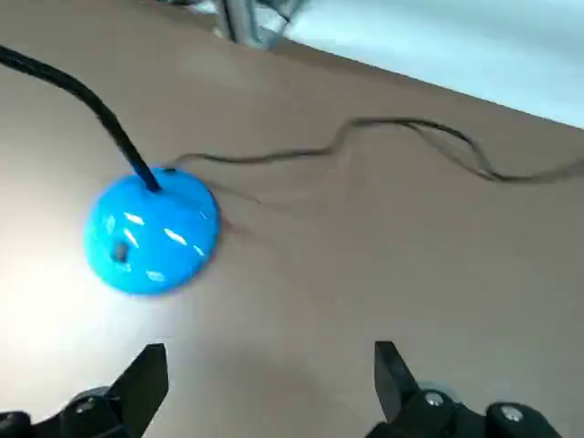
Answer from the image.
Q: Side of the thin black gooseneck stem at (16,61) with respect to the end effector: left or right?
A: Left for the thin black gooseneck stem at (16,61).
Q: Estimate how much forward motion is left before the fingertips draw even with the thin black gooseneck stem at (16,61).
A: Around 8.5 centimetres to go.
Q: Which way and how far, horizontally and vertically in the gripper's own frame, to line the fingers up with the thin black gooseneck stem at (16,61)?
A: It's 16.8 centimetres to the left and 14.7 centimetres up.
